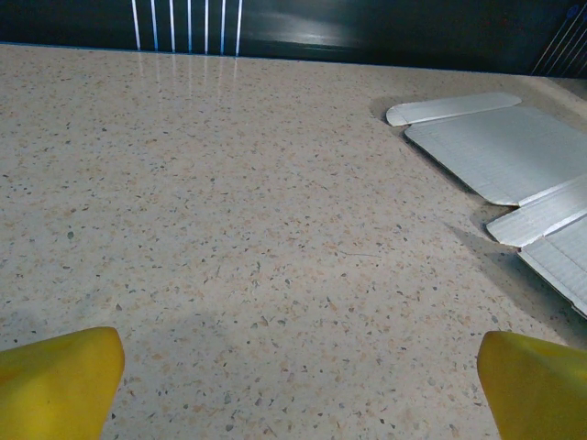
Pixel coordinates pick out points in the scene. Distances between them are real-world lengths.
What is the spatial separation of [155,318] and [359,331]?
0.108 meters

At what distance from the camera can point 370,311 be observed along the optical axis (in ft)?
0.675

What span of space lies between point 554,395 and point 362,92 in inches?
14.94

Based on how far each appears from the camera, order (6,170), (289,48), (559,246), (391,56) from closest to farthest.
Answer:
(6,170) → (559,246) → (289,48) → (391,56)

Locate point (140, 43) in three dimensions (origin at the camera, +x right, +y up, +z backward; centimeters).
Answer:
(-17.1, 19.7, -39.5)

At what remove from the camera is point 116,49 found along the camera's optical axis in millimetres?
389

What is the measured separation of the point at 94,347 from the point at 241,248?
13.8cm

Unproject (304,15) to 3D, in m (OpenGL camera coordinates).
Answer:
(0.013, 0.246, -0.426)

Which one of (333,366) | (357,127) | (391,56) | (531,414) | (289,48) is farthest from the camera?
(391,56)

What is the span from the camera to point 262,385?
0.167 metres

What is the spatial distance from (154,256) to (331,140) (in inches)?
7.36

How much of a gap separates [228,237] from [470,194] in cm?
21.1

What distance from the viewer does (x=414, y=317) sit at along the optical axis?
208mm

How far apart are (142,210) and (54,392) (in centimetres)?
16.7

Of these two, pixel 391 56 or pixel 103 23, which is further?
pixel 391 56

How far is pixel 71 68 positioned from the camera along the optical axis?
324 mm

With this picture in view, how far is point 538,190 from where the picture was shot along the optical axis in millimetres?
327

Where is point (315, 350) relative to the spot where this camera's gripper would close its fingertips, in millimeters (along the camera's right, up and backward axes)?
(10, -33, -90)

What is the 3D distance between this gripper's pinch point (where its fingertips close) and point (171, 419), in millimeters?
93

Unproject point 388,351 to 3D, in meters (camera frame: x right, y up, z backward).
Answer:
(0.051, -0.071, -0.190)

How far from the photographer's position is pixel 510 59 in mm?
566

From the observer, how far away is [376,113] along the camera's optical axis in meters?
0.373

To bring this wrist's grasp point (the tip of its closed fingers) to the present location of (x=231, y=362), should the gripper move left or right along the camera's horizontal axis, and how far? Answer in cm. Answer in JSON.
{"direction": "left", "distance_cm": 3.1}

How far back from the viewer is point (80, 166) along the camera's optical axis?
241 mm

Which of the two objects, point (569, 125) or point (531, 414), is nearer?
point (531, 414)

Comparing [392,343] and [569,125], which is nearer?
[392,343]

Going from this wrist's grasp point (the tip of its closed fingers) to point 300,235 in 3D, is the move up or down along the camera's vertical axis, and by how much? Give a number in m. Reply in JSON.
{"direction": "up", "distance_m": 0.024}
